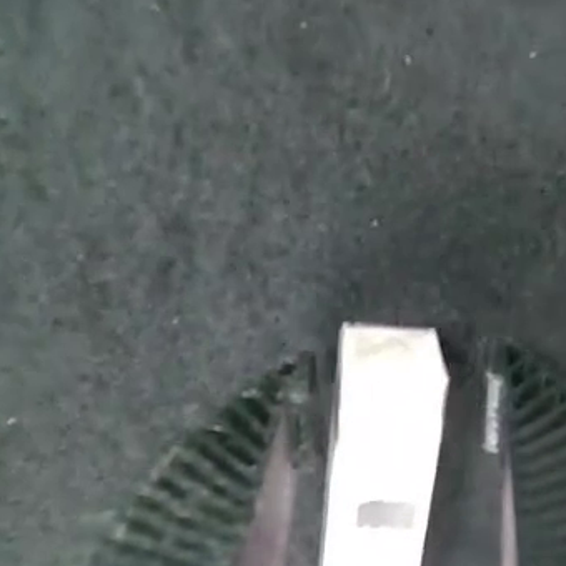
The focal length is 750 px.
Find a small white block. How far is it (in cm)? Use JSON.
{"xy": [382, 518], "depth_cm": 12.6}
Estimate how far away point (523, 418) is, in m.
0.109
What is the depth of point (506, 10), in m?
0.104
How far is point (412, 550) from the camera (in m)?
0.128
